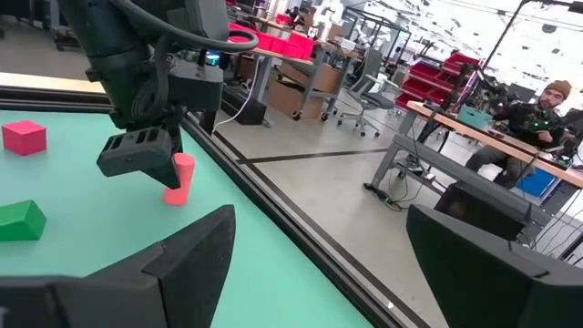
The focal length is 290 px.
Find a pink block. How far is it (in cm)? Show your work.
Location: (175, 195)
Edge pixels: (173, 204), (185, 153)
Size in pixels = √((185 - 173)² + (204 - 153)²) = 52 px
Physical size ≈ 6.5 cm
Distance = focal length × physical size / size in pixels = 290 × 6.5 / 52 = 36.2 cm
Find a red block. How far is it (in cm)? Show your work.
Location: (23, 133)
Edge pixels: (24, 120), (24, 155)
Size in pixels = 155 - 120 = 35 px
Physical size ≈ 4.2 cm
Distance = focal length × physical size / size in pixels = 290 × 4.2 / 35 = 34.8 cm
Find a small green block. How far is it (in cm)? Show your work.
Location: (23, 220)
Edge pixels: (22, 201), (22, 240)
Size in pixels = 240 - 201 = 39 px
Physical size ≈ 3.4 cm
Distance = focal length × physical size / size in pixels = 290 × 3.4 / 39 = 25.3 cm
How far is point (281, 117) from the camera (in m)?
3.451
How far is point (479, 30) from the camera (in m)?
4.226
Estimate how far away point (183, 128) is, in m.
0.529
